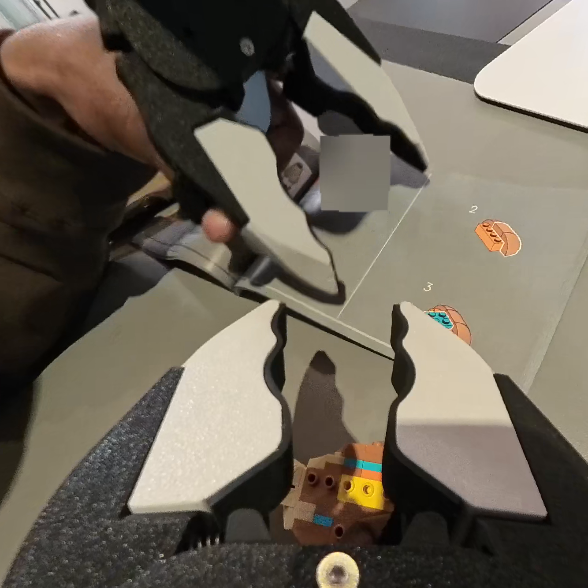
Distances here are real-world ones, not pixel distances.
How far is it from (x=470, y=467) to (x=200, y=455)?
0.175 feet

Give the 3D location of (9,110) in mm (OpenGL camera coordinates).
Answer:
(-138, 88, -207)

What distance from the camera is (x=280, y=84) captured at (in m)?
0.212

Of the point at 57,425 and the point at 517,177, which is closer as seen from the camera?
the point at 517,177

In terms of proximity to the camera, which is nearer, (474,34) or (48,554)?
(48,554)

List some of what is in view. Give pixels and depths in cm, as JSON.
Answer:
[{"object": "dark mat", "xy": [456, 5], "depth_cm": 35.8}, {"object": "brown lego build", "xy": [341, 495], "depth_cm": 13.1}]

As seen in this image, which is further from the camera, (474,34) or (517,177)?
(474,34)

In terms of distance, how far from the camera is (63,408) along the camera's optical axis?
0.896 feet

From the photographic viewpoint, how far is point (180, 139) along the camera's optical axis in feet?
0.508

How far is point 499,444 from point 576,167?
0.197 metres

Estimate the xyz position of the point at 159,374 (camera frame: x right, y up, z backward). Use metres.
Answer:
(-0.088, -0.056, -0.248)

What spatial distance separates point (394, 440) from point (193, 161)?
0.439 ft

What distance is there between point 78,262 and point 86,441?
0.417 feet

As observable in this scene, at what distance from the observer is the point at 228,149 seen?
0.527 ft

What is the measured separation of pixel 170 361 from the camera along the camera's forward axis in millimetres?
249

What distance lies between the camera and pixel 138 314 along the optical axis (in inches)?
11.77

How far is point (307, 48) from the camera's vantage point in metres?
0.175

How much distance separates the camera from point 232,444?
0.237 ft
